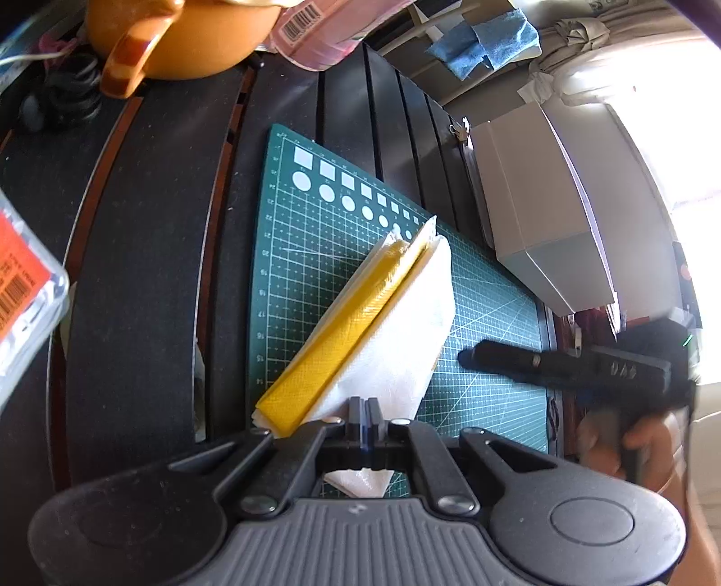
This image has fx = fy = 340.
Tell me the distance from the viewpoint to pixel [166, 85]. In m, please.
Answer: 0.120 meters
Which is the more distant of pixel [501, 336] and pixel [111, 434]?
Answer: pixel [501, 336]
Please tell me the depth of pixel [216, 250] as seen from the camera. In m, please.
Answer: 0.139 meters
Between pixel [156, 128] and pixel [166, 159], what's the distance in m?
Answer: 0.020 meters
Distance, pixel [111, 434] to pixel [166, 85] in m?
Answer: 0.170 meters
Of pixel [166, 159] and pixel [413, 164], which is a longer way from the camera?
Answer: pixel [413, 164]
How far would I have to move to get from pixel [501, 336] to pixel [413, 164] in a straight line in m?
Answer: 0.199 meters
